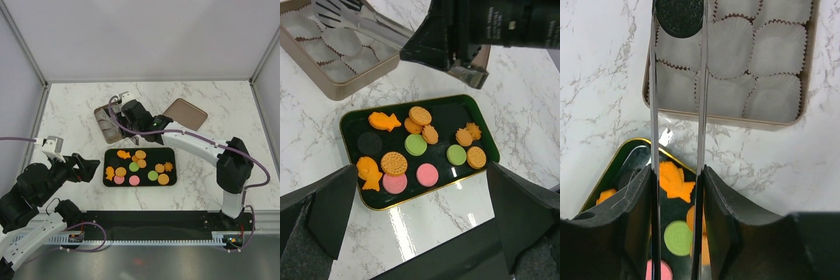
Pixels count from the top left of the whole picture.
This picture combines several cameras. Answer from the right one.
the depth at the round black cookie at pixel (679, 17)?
5.6 in
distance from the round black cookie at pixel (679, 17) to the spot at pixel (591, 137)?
9.7 in
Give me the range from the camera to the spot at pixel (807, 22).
11.3 in
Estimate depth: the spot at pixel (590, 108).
12.9 in
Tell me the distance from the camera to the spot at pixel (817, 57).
12.2 in
